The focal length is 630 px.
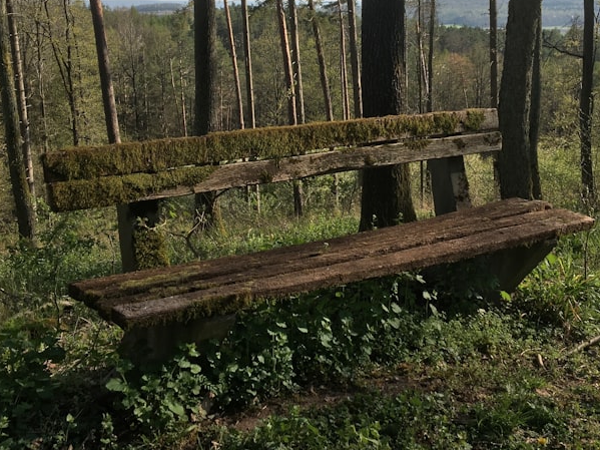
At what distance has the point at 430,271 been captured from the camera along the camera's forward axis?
406 cm

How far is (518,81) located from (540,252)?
2.93 meters

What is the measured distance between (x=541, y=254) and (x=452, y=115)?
1111 mm

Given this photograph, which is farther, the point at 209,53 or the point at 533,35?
the point at 209,53

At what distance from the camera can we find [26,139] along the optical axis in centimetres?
1559

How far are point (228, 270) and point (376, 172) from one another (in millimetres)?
2650

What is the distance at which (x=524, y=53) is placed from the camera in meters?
6.12

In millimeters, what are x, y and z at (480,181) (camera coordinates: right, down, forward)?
(5814, -1394, 19794)

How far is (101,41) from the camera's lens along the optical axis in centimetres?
1289

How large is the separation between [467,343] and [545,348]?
462 mm

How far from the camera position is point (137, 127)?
49441 millimetres

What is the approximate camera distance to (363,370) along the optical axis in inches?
133

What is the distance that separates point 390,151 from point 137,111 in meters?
48.0

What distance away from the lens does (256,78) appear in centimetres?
5000

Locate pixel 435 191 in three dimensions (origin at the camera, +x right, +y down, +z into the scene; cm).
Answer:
(101, -25, 459)

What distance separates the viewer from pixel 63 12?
1111 inches

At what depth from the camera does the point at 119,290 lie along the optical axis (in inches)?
110

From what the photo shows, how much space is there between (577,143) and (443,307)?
11.8m

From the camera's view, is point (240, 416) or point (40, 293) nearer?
point (240, 416)

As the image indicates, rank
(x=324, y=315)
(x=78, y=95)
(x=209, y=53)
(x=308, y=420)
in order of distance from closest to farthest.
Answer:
(x=308, y=420) → (x=324, y=315) → (x=209, y=53) → (x=78, y=95)

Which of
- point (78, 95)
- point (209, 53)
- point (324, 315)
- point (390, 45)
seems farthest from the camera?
point (78, 95)

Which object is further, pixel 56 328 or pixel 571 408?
pixel 56 328

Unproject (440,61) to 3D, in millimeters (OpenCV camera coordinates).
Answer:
(11399, -13260, 49264)
